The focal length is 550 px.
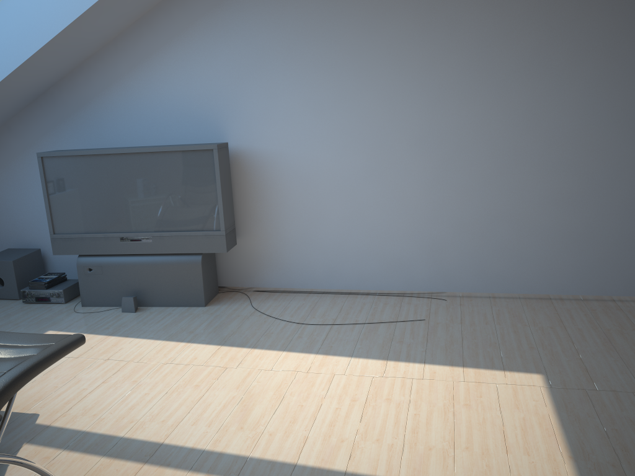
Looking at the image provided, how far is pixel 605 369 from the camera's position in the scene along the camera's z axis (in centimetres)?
345

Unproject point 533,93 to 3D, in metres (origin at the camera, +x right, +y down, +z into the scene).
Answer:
(1.72, -1.16, 4.39)

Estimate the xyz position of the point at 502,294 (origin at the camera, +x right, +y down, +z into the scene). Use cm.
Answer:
(162, 49, 481)

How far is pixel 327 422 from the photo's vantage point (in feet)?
9.92

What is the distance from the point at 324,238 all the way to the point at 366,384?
190 centimetres

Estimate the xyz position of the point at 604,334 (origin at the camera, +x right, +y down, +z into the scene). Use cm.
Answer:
(206, 70, 395)

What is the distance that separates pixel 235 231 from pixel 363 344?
1.79 meters

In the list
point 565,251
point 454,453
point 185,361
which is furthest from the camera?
point 565,251

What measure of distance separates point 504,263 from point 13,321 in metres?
4.35

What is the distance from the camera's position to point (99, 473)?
2685 millimetres

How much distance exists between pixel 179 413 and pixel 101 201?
8.18 feet

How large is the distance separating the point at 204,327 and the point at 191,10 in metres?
2.78

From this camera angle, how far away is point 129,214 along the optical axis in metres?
4.95

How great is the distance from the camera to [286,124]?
491cm

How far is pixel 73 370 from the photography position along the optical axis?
12.6 feet

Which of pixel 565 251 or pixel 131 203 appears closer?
pixel 565 251

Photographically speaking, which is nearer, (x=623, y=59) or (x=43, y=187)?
(x=623, y=59)

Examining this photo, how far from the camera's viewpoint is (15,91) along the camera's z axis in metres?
5.02

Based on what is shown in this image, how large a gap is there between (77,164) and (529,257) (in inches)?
159

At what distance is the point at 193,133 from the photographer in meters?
5.13

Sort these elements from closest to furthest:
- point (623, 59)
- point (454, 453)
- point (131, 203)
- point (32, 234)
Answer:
point (454, 453), point (623, 59), point (131, 203), point (32, 234)

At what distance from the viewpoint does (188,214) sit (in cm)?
486

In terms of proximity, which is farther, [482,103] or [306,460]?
[482,103]
